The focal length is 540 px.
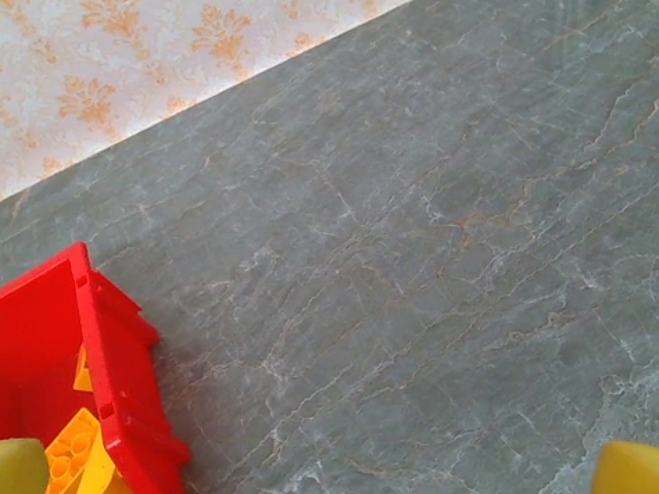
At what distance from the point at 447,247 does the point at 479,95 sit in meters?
0.14

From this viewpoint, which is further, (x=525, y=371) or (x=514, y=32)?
(x=514, y=32)

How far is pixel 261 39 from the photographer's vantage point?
20.66 inches

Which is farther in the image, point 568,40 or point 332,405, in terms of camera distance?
point 568,40

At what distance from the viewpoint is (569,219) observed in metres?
0.33

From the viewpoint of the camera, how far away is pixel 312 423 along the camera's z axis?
0.30 m

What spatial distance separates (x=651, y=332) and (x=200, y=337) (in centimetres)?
26.2

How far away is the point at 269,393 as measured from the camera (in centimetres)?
31.8

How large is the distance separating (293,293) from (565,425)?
0.578ft

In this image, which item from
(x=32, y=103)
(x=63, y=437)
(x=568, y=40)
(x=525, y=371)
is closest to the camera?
(x=525, y=371)

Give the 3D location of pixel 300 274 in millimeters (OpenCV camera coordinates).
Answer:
(-20, 18, 363)

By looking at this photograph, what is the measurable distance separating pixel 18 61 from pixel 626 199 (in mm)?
493

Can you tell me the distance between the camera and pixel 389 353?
310mm

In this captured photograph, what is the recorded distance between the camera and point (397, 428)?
0.931ft

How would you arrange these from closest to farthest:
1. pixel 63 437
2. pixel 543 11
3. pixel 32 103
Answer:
1. pixel 63 437
2. pixel 543 11
3. pixel 32 103

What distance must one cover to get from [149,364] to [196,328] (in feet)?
0.13

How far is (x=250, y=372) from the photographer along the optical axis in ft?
1.08

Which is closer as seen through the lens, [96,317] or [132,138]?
[96,317]

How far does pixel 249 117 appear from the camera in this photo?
483mm

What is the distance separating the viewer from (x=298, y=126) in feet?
1.49

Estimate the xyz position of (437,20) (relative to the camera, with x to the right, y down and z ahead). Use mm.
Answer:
(95, -198, 481)

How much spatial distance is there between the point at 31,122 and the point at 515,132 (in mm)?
437

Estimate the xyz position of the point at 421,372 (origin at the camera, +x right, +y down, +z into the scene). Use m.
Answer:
(0.050, 0.069, 0.297)
